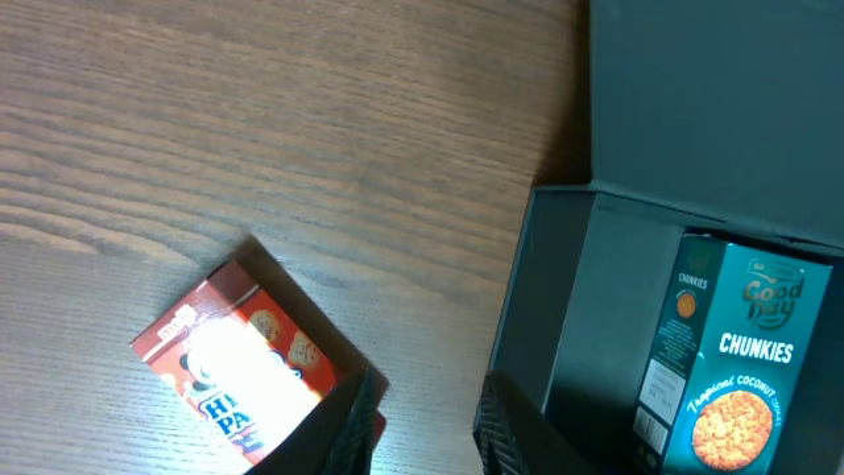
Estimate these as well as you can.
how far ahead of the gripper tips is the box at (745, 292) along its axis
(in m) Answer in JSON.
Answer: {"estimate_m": 0.154}
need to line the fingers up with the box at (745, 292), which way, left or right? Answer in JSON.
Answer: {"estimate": "right"}
